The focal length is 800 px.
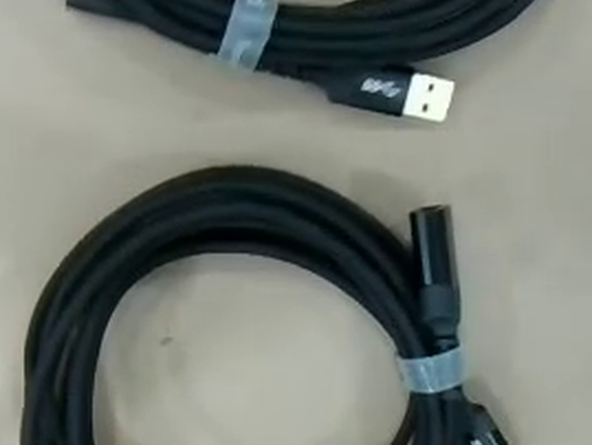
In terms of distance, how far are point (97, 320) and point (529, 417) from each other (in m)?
0.14

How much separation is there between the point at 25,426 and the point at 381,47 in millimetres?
146

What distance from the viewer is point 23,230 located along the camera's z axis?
0.739ft

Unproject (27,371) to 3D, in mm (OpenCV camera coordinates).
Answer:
(-79, 41, 220)

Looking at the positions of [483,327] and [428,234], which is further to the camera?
[483,327]

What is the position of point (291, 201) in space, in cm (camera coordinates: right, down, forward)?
(-0.1, -0.6, 21.5)

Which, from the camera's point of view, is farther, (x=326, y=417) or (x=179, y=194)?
(x=326, y=417)

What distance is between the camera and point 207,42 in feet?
0.67

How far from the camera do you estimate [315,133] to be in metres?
0.23

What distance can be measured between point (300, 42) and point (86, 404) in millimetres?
118

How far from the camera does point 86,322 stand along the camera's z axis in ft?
0.72

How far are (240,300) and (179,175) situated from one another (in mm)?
41

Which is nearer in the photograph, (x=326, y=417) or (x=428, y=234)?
(x=428, y=234)

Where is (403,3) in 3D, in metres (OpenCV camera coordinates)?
(0.027, -0.058, 0.204)

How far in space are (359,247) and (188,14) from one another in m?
0.08

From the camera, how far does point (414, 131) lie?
0.742 feet

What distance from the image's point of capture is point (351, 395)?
23.9 centimetres

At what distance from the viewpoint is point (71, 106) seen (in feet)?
0.72

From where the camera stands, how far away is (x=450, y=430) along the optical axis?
222 millimetres

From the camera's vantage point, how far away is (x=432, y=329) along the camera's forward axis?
0.22 meters
